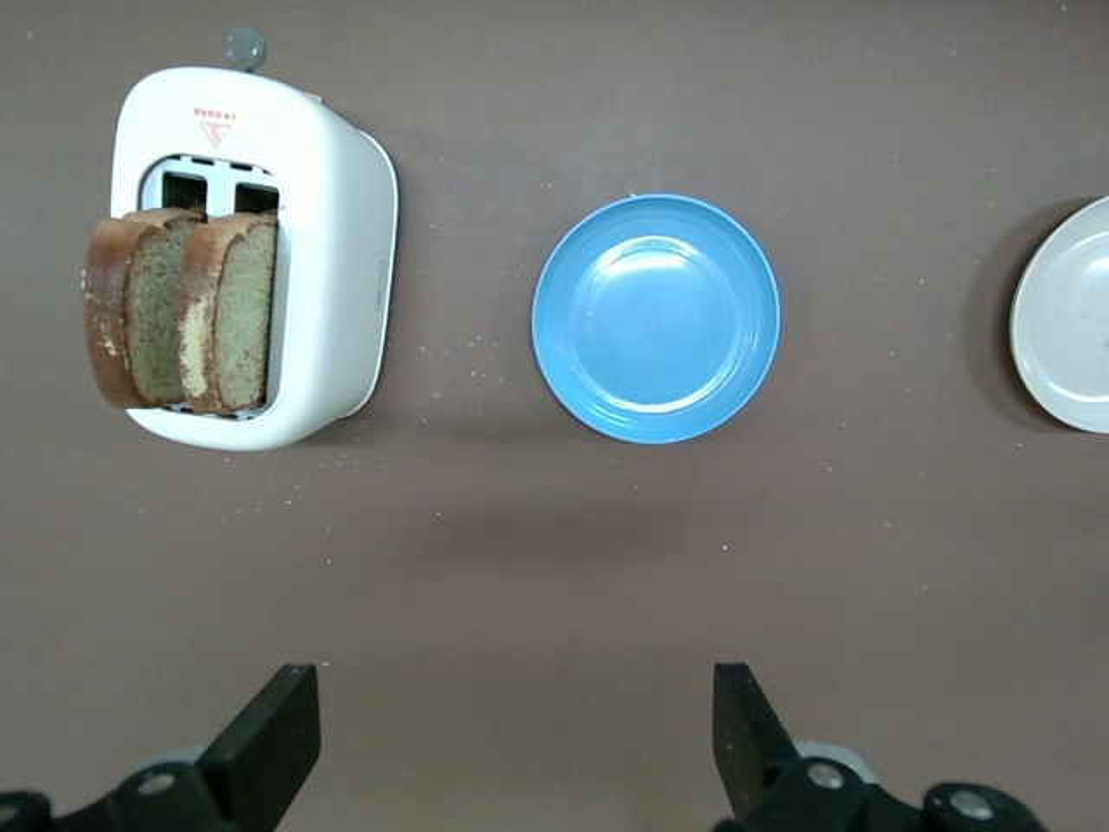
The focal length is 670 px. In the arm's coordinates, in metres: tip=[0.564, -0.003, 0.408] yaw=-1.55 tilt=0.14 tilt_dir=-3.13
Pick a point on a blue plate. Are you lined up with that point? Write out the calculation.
Blue plate: at (655, 316)
Where the gripper would land: (548, 387)
Gap right in the image ≈ 0.090 m
Gap up in the image ≈ 0.058 m
Image right, in the arm's axes = (cos(yaw), sin(yaw)) = (cos(-1.55), sin(-1.55)) = (0.021, -1.000)
Image up, in the arm's axes = (-sin(yaw), cos(yaw)) = (1.000, 0.021)
Move = gap right × image right + gap up × image up = 0.090 × (0.021, -1.000) + 0.058 × (1.000, 0.021) = (0.060, -0.089) m
New position = tip + move = (0.564, -0.003) + (0.060, -0.089) = (0.624, -0.092) m
Distance to move = √(0.060² + (-0.089)²) = 0.107 m
Lined up (within 0.02 m)? 0.107 ≥ 0.02, so no
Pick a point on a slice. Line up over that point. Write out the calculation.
Slice: at (132, 264)
Where the gripper would land: (548, 387)
Gap right in the image ≈ -0.198 m
Gap up in the image ≈ 0.105 m
Image right, in the arm's axes = (cos(yaw), sin(yaw)) = (cos(-1.55), sin(-1.55)) = (0.021, -1.000)
Image up, in the arm's axes = (-sin(yaw), cos(yaw)) = (1.000, 0.021)
Move = gap right × image right + gap up × image up = -0.198 × (0.021, -1.000) + 0.105 × (1.000, 0.021) = (0.101, 0.200) m
New position = tip + move = (0.564, -0.003) + (0.101, 0.200) = (0.665, 0.197) m
Distance to move = √(0.101² + 0.200²) = 0.224 m
Already lined up (within 0.02 m)? 0.224 ≥ 0.02, so no
